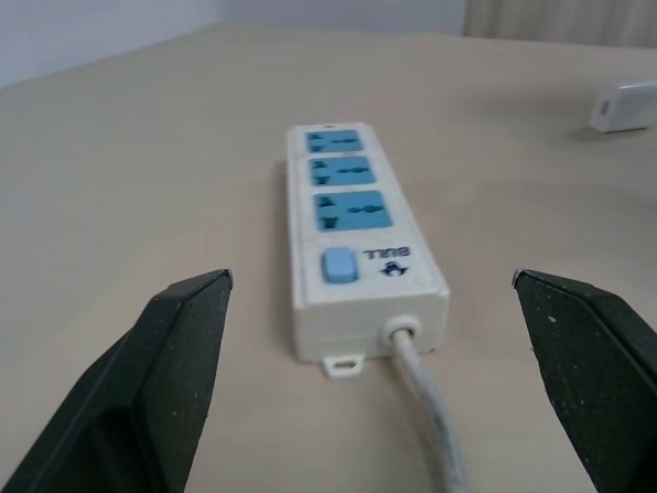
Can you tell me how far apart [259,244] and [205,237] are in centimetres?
3.3

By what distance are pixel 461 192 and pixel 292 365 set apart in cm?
16.6

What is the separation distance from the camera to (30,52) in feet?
1.698

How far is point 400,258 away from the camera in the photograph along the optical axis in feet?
0.568

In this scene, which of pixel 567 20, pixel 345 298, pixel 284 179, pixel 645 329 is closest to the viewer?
pixel 645 329

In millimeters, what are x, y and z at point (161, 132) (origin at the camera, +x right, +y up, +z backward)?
(-145, 99, -379)

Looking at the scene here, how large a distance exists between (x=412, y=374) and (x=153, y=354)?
0.115 meters

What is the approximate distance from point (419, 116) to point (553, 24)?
1.076 metres

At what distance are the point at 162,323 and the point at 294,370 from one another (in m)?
0.112

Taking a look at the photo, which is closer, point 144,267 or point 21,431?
point 21,431

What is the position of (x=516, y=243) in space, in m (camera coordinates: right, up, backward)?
(0.103, 0.002, -0.237)

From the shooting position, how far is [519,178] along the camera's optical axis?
0.961ft

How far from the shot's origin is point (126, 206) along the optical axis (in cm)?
28.1

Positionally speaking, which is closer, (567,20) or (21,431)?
(21,431)

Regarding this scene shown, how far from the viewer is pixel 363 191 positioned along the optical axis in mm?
215

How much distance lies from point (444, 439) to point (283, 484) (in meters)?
0.055

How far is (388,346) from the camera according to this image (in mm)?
173

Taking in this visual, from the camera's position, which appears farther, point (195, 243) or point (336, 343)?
point (195, 243)

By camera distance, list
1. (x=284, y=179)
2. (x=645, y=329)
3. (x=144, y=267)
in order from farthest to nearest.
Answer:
(x=284, y=179) > (x=144, y=267) > (x=645, y=329)

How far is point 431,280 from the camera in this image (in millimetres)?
162

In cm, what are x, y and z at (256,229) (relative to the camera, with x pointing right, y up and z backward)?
(-4.2, 1.0, -25.7)

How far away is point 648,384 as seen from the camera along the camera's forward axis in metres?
0.061

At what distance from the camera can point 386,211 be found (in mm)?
201
